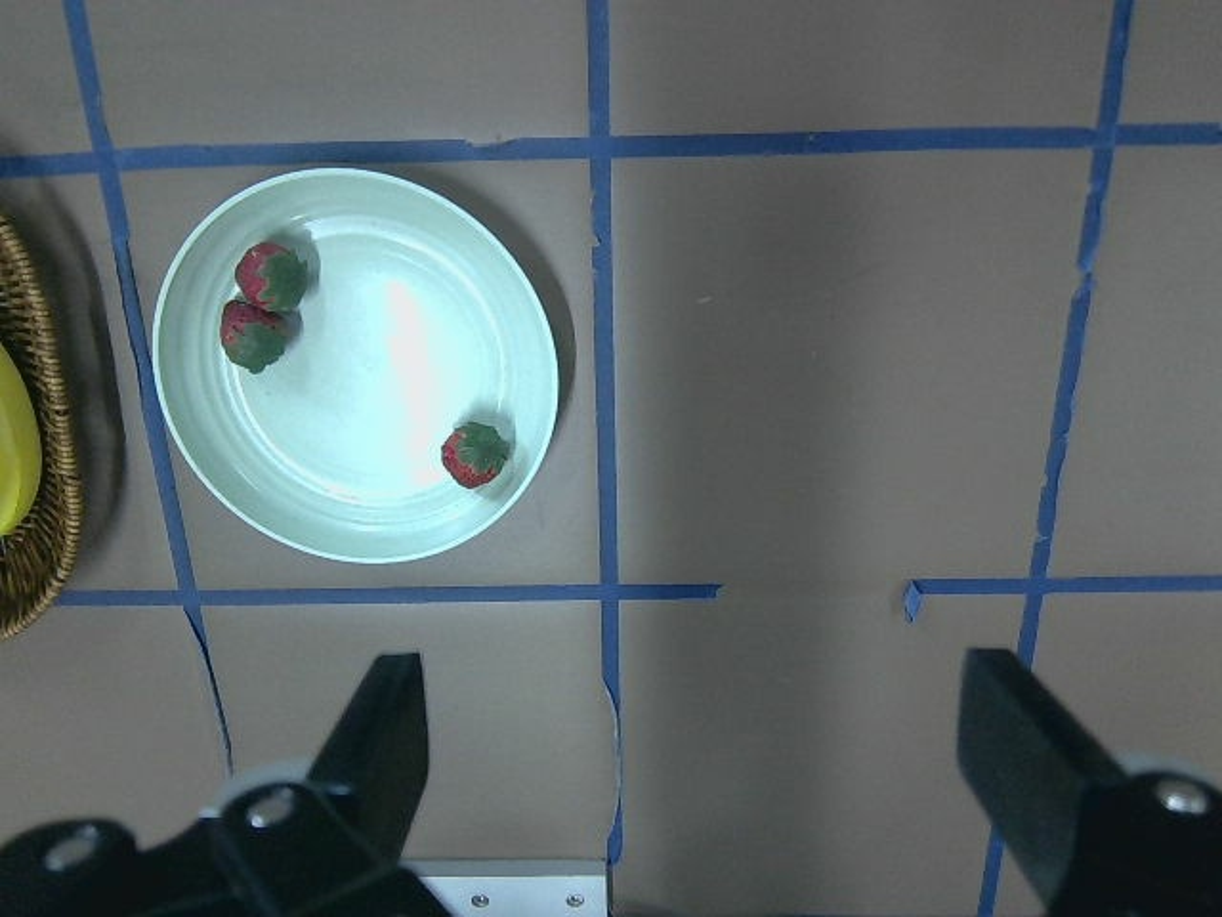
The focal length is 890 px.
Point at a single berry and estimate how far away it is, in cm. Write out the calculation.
Position in the image: (472, 455)
Opposite edges: (452, 477), (497, 433)
Apparent size = sqrt((497 - 452)^2 + (477 - 433)^2) = 63 px
True size ≈ 3.1 cm
Depth = focal length * true size / apparent size = 890 * 3.1 / 63 = 43.8 cm
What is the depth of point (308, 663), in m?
0.521
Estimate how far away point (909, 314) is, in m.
0.449
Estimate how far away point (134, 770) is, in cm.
54.8
